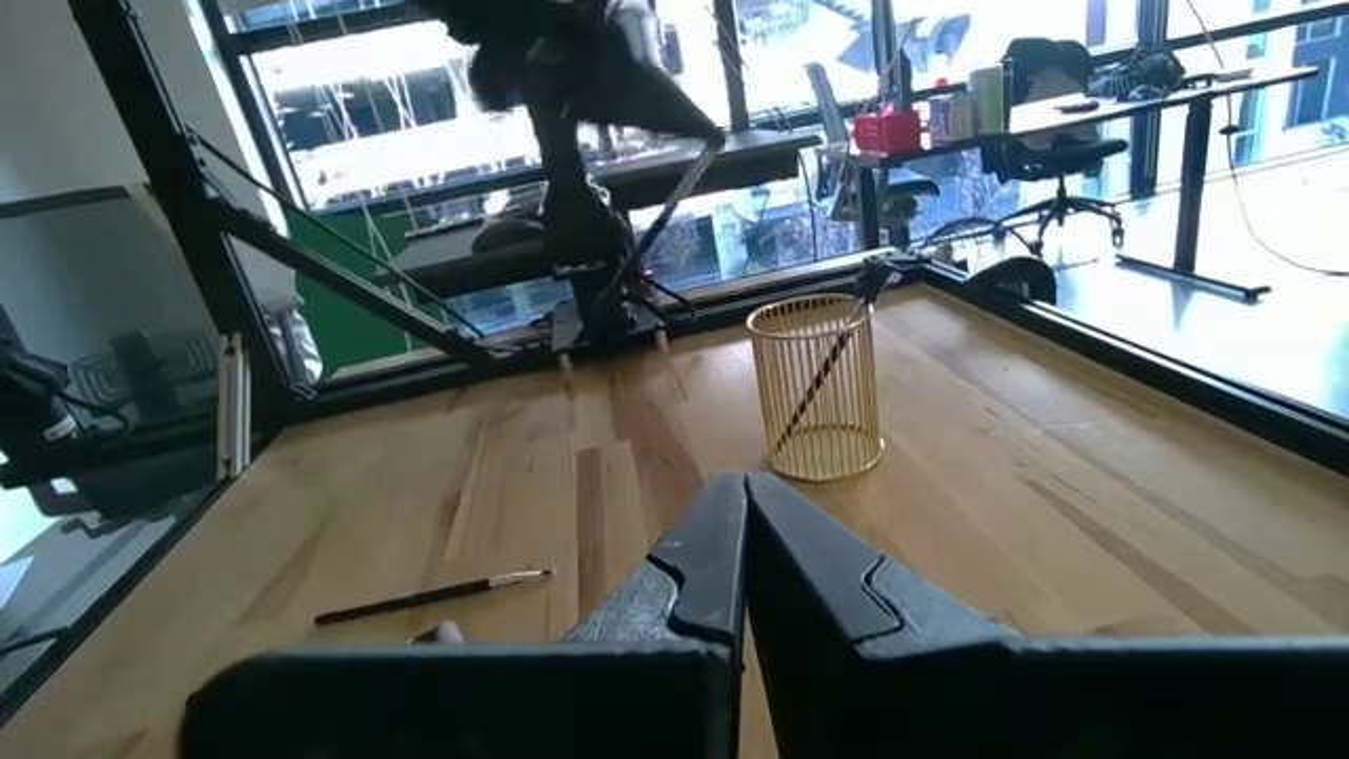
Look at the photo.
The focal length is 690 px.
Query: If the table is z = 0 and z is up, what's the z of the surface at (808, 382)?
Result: 6.7 cm.
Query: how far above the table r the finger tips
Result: 18.4 cm.
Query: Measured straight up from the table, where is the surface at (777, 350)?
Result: 8.9 cm.
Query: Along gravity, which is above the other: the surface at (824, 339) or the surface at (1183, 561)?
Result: The surface at (824, 339).
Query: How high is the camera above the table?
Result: 24.5 cm.
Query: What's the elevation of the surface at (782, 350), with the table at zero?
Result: 8.9 cm.
